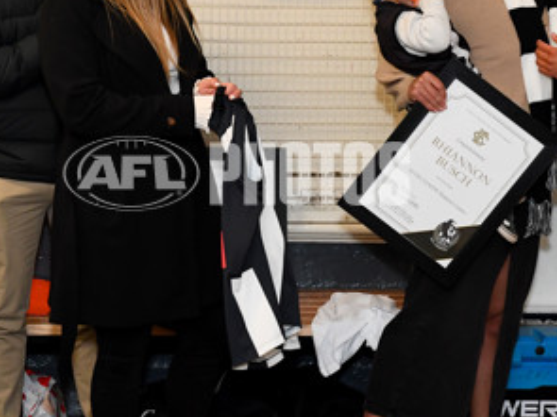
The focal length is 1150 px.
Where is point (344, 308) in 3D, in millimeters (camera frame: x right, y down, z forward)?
(200, 303, 3490)

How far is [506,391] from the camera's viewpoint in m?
3.41

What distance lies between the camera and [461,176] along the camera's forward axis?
9.99 feet

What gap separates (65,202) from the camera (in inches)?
107

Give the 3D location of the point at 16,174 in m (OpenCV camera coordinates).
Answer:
(-0.71, -0.09, 3.07)

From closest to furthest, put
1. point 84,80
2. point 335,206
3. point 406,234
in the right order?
point 84,80 → point 406,234 → point 335,206

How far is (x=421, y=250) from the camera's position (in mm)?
3072

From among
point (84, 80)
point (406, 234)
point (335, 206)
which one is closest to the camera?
point (84, 80)

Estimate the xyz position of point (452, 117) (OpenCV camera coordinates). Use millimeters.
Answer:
(457, -239, 3027)

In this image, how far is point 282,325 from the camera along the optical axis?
10.1 feet

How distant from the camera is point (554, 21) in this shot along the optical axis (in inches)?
122

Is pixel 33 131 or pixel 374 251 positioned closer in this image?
pixel 33 131

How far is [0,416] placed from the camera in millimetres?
3239

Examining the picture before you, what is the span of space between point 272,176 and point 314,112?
2.33 feet

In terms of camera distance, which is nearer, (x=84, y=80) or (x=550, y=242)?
(x=84, y=80)

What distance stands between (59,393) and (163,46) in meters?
1.37

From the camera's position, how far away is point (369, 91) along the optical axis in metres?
3.69

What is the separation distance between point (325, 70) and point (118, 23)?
113cm

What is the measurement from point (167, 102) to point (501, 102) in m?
0.89

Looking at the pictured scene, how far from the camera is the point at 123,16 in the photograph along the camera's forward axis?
2.66 meters

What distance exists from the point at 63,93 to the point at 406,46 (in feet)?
3.05

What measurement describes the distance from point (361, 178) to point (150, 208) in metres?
0.66

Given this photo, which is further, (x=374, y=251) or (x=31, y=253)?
(x=374, y=251)
